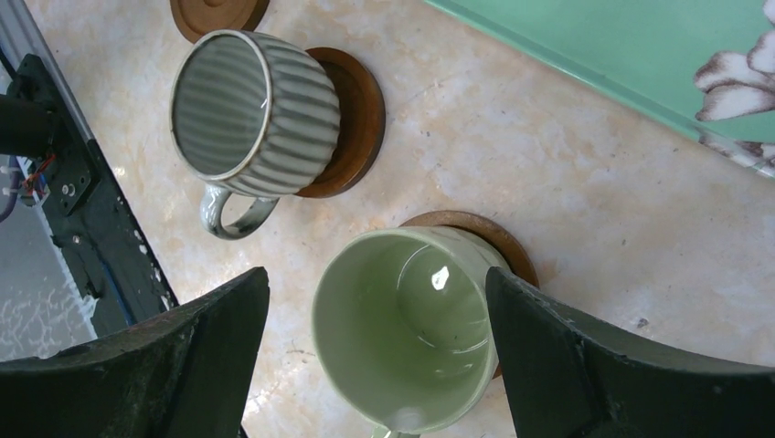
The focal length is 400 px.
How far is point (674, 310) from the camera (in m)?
0.21
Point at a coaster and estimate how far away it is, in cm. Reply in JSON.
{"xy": [506, 247], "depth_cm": 23.5}
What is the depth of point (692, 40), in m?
0.20
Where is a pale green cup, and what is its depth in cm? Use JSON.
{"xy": [407, 333], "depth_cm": 24.6}
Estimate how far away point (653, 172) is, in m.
0.21
